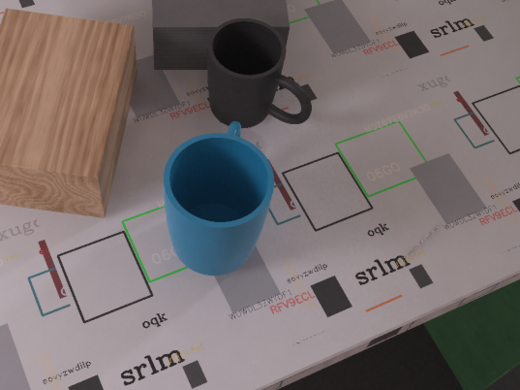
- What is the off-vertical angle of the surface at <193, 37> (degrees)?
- approximately 0 deg
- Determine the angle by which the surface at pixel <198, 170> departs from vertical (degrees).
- approximately 2 deg
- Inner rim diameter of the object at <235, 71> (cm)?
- approximately 6.4 centimetres
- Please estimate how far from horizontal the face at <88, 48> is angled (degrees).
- approximately 0 deg
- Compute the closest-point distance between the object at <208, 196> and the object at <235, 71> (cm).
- approximately 4.0 centimetres
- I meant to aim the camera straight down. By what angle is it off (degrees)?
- approximately 31 deg
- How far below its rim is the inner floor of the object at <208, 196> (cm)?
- approximately 9.7 centimetres
